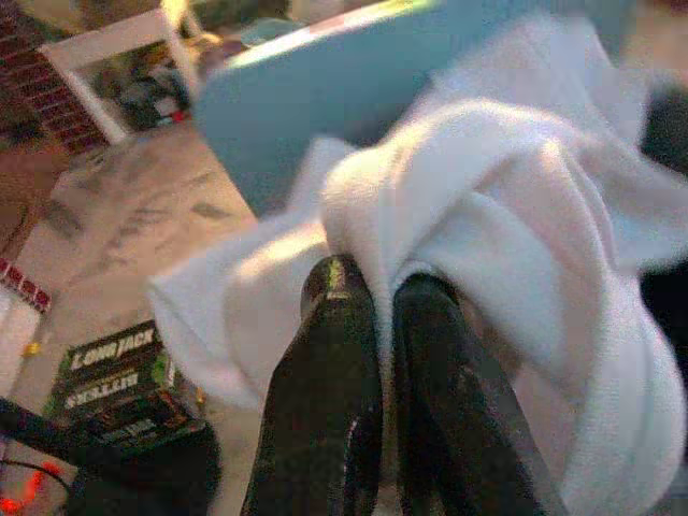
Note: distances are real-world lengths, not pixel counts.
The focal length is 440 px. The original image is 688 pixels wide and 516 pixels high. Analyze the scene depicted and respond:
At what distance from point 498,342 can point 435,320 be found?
0.027 meters

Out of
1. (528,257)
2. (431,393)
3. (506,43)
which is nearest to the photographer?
(431,393)

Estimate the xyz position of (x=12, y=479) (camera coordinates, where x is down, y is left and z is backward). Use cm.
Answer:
(44.3, 66.9, -86.7)

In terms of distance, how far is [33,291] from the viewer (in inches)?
44.88

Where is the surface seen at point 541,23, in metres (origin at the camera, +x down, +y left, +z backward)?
(-0.166, -0.137, -0.304)

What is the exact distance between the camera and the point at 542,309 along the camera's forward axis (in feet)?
0.273

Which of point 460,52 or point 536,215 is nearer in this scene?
point 536,215

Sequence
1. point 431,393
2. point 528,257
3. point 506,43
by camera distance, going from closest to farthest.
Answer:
point 431,393
point 528,257
point 506,43

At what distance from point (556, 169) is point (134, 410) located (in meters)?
0.824

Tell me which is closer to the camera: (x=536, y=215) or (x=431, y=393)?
(x=431, y=393)

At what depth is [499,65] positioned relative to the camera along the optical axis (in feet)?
1.051

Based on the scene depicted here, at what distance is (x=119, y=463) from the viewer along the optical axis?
0.789 meters

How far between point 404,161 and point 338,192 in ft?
0.048

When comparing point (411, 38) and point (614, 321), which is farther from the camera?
point (411, 38)

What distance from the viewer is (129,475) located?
79.3cm

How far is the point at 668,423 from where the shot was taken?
7.6cm

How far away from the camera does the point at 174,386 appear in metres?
0.768

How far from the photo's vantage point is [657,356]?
78 mm

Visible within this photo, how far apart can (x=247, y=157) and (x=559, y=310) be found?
1.129ft

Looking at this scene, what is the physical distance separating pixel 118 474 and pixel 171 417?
143 millimetres

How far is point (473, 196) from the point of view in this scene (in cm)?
8.9

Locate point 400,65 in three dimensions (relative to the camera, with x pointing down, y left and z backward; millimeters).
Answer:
(-153, -42, -344)

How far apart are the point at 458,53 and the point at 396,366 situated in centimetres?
33.0
